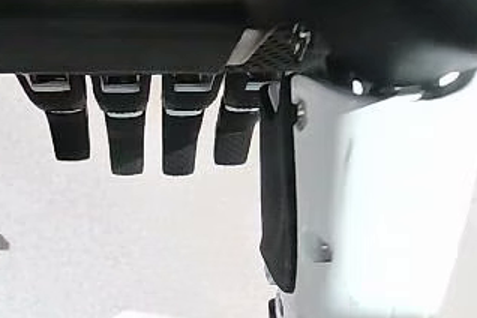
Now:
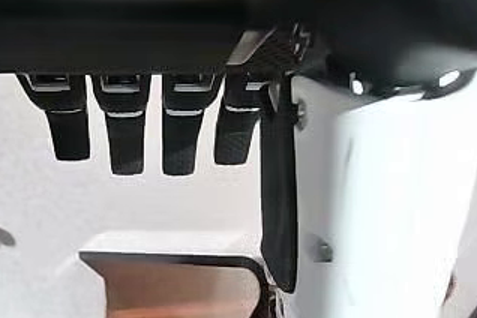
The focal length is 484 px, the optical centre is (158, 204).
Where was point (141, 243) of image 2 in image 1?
out of view
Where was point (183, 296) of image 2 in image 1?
out of view
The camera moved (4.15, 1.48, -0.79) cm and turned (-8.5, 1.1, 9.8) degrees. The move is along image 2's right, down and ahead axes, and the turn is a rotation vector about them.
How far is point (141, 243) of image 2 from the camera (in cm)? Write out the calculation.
In image 1: out of view, so can't triangulate
Estimated depth ≈ 72.2 cm
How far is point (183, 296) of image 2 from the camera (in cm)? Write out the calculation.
In image 1: out of view, so can't triangulate
Estimated depth ≈ 74.2 cm
